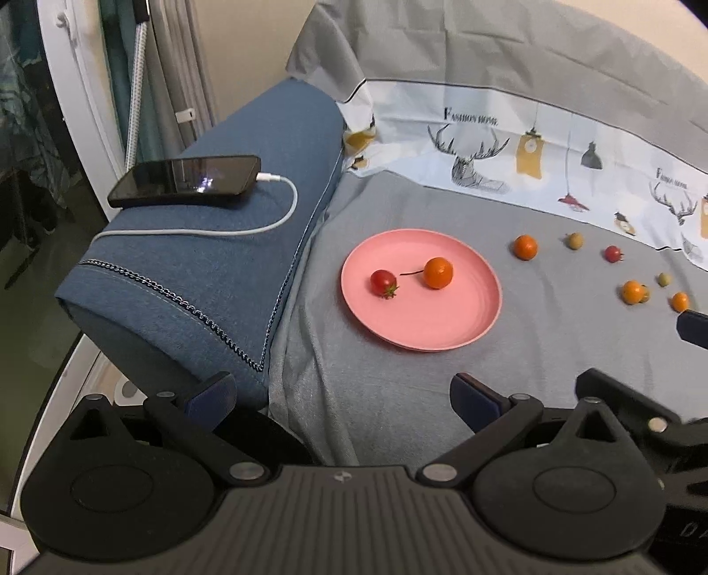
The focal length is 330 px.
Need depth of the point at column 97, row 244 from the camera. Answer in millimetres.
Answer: about 242 mm
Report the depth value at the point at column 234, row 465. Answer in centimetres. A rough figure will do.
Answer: about 6 cm
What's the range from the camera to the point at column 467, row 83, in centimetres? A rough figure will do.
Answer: about 56 cm
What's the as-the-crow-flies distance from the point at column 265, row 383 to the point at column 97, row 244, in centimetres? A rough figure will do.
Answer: about 21 cm
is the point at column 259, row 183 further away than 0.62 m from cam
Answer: no
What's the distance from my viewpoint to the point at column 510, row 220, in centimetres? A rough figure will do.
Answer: about 52 cm
